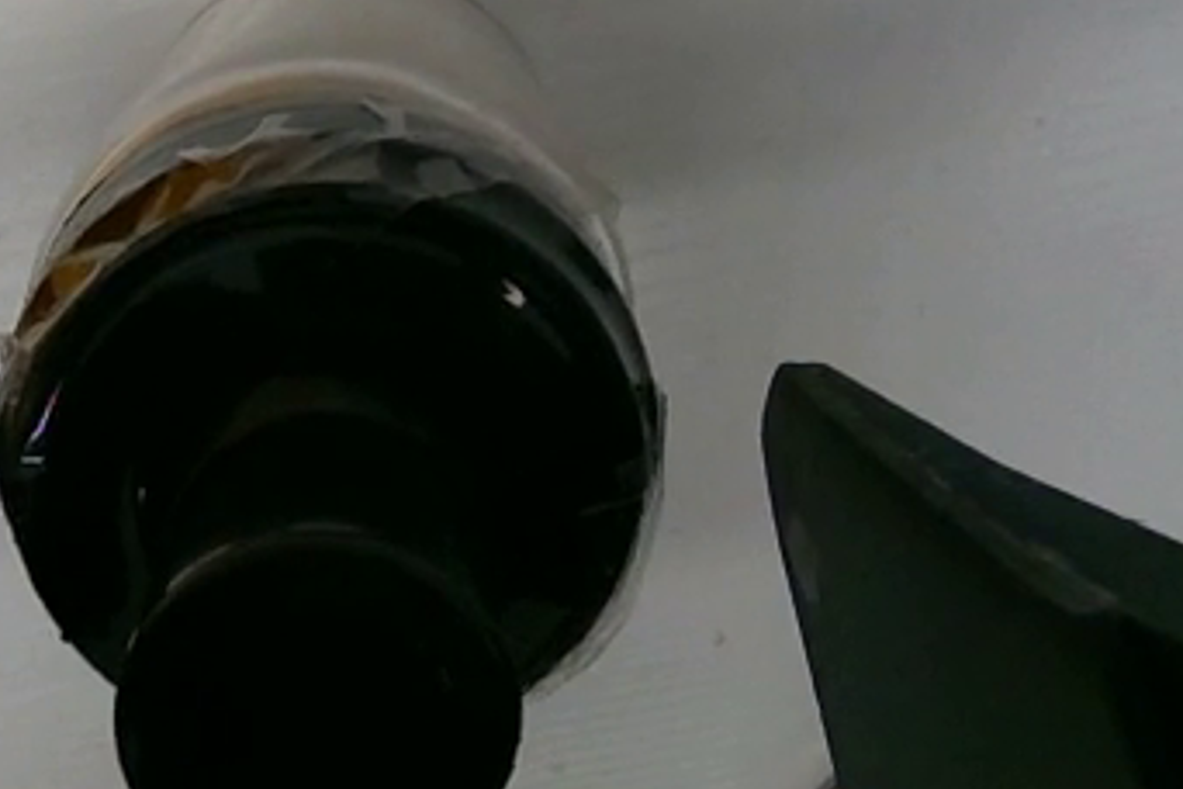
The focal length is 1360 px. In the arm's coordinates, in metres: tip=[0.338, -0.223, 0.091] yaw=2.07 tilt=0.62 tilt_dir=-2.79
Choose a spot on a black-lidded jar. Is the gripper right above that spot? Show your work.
Black-lidded jar: at (333, 420)
Going straight down, the gripper lands at: (382, 386)
Offset right in the picture ~ -0.007 m
Offset up in the picture ~ 0.015 m, after correcting for the viewing angle (in raw pixels, the point is below the landing spot)
Picture right, in the arm's axes = (cos(yaw), sin(yaw)) = (cos(2.07), sin(2.07)) = (-0.479, 0.878)
Picture up, in the arm's axes = (-sin(yaw), cos(yaw)) = (-0.878, -0.479)
Move = offset right * picture right + offset up * picture up = -0.007 * (-0.479, 0.878) + 0.015 * (-0.878, -0.479) = (-0.010, -0.013) m
New position = tip + move = (0.338, -0.223) + (-0.010, -0.013) = (0.328, -0.236) m
Distance to move = sqrt((-0.010)**2 + (-0.013)**2) = 0.016 m
Lined up (within 0.02 m)? 0.016 < 0.02, so yes
